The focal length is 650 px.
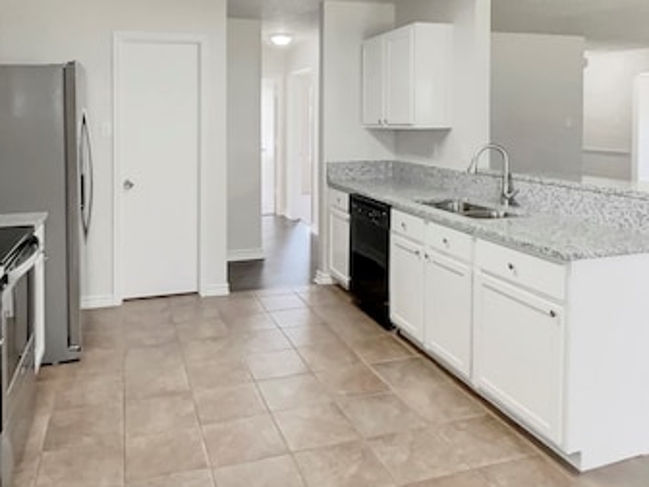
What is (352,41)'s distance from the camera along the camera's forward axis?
5713 millimetres

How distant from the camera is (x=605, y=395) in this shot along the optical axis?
271cm

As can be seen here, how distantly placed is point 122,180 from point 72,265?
1368 millimetres

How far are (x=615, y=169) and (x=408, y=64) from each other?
21.3 ft

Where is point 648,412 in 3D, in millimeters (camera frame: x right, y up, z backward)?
(1376, -727, -2832)

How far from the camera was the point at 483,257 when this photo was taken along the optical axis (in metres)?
3.23

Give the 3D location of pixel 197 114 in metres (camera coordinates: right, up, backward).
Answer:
(-1.02, 1.03, -5.21)

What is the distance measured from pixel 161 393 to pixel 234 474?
951 millimetres

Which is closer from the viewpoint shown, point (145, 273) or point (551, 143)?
point (145, 273)

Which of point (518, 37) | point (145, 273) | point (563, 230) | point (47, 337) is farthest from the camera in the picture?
point (518, 37)

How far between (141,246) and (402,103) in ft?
7.68

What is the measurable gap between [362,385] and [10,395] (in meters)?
1.82

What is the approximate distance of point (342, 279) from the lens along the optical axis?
17.9 feet

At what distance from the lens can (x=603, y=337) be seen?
2684mm

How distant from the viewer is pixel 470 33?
477 centimetres

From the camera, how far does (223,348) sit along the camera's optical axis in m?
4.08

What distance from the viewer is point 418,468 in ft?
8.81

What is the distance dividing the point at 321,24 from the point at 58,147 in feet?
9.10

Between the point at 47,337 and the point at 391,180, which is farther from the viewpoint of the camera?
the point at 391,180

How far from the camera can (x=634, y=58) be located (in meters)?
9.71

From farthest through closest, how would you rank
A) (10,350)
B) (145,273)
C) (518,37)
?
(518,37), (145,273), (10,350)

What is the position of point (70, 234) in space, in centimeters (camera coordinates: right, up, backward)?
(-152, 5, -379)

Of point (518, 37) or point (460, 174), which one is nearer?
point (460, 174)
